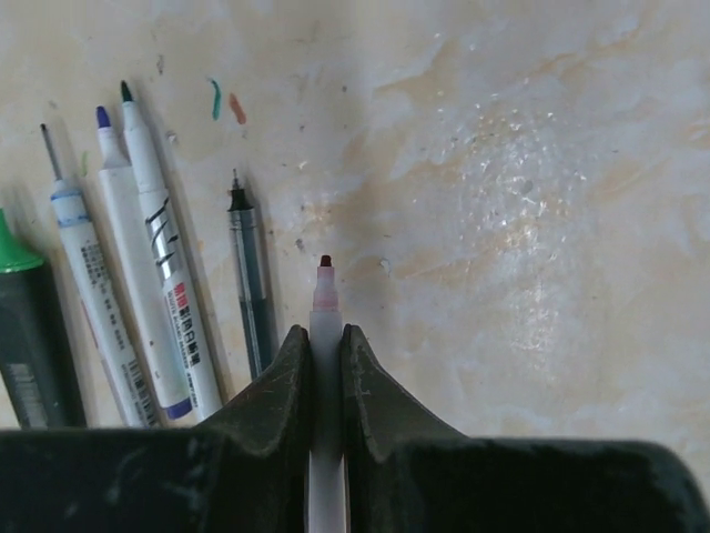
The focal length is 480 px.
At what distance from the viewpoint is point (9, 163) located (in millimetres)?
169

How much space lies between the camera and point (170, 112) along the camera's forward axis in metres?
0.16

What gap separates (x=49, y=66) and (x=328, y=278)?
0.12 m

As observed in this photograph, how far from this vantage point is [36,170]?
6.64 inches

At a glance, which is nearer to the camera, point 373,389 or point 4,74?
point 373,389

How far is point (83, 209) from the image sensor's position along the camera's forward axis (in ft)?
0.55

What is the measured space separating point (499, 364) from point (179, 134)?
0.446ft

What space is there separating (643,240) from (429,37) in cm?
9.3

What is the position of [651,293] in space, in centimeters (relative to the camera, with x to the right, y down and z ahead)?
(9.7, 0.9, 15.8)

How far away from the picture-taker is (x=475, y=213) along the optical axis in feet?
0.52

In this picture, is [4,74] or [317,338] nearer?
[317,338]

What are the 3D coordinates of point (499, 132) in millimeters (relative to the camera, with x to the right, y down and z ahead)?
(45, -42, 151)

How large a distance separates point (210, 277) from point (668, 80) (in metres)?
0.16

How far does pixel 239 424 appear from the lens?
7.5 centimetres

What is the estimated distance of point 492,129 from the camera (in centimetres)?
15.1

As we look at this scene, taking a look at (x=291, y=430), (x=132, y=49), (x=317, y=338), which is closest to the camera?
(x=291, y=430)

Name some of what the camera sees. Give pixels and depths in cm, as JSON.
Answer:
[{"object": "white pen", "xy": [324, 299], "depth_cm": 13.7}, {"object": "green-tipped black highlighter", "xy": [18, 322], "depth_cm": 16.8}]

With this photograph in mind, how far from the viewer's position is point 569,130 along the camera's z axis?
149mm
